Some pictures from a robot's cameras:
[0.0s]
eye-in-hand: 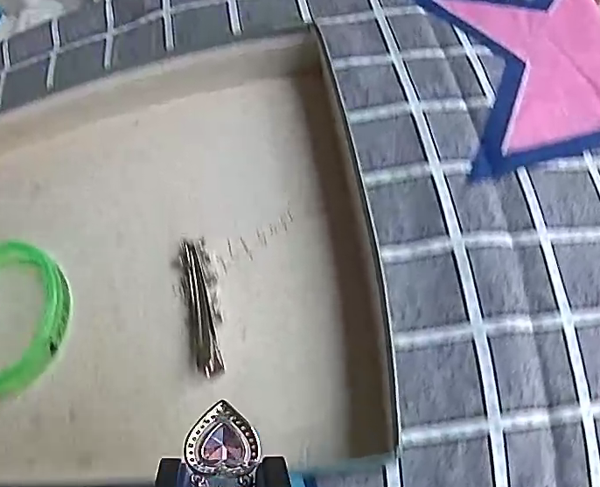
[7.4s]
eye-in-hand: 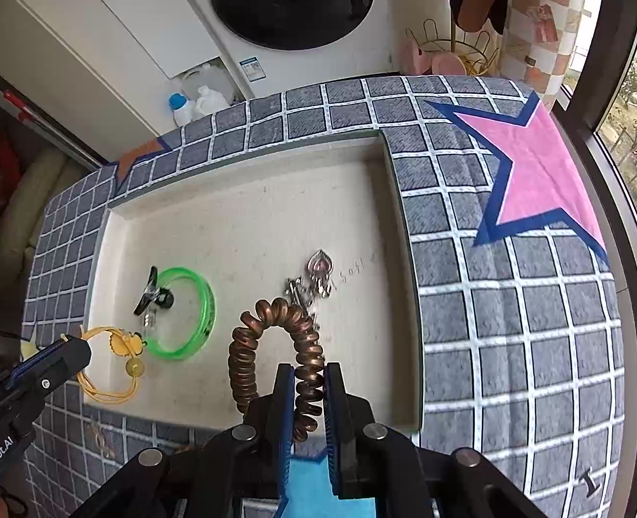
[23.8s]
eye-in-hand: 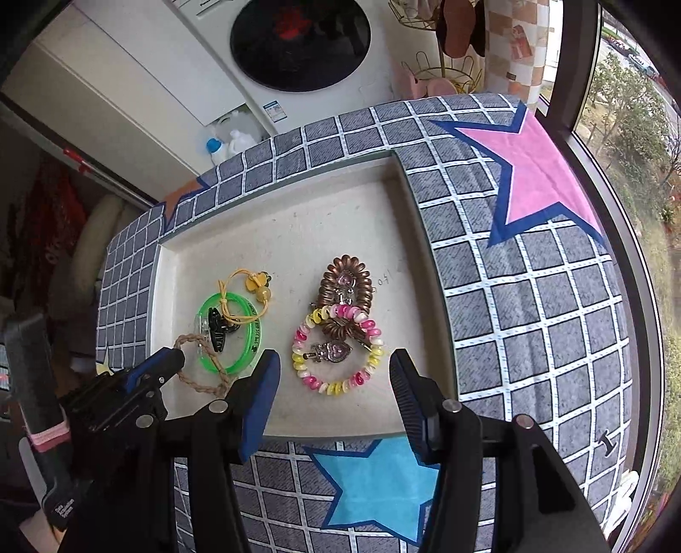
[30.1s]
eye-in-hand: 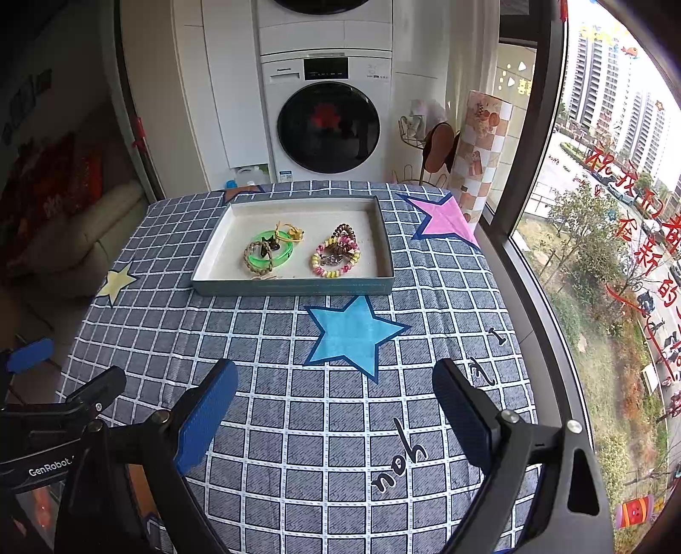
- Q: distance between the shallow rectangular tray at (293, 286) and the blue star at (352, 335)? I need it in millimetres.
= 103
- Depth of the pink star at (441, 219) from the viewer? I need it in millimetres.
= 488
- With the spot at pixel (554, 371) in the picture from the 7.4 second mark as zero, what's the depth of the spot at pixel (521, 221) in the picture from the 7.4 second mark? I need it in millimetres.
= 46
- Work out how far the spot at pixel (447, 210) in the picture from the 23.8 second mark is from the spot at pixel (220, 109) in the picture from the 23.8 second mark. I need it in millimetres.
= 1160
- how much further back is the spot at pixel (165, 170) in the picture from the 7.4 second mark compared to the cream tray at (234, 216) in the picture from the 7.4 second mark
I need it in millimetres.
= 57
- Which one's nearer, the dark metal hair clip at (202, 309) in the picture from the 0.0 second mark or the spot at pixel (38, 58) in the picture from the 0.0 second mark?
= dark metal hair clip at (202, 309) in the picture from the 0.0 second mark
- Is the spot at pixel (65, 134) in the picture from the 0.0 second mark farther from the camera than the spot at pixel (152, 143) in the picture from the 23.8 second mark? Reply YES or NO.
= NO
